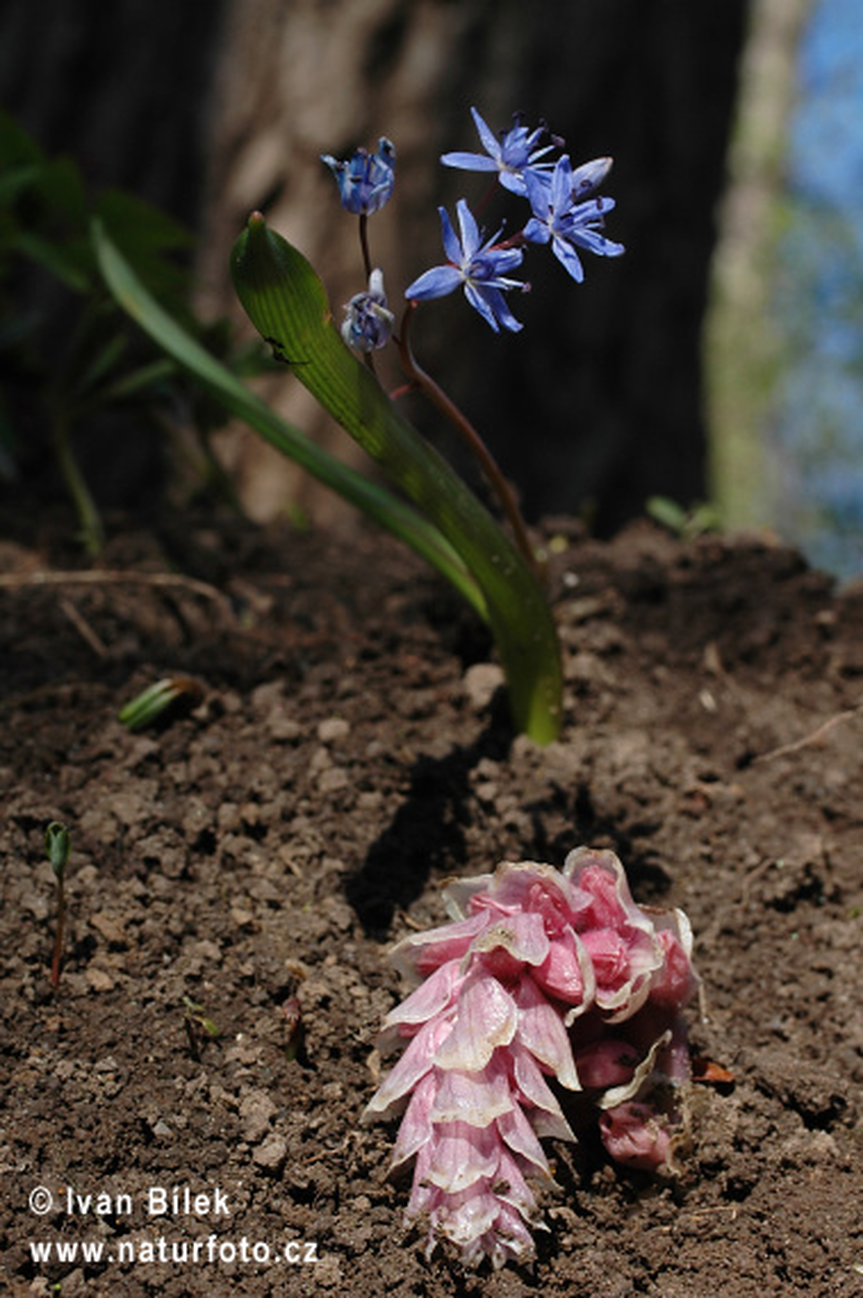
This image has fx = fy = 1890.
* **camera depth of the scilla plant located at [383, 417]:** 29.9 cm
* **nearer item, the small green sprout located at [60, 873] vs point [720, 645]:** the small green sprout located at [60, 873]
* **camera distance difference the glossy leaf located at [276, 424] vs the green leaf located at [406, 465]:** 4.7 cm
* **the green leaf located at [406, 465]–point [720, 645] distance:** 11.5 cm
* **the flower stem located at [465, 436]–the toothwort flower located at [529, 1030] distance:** 9.7 cm
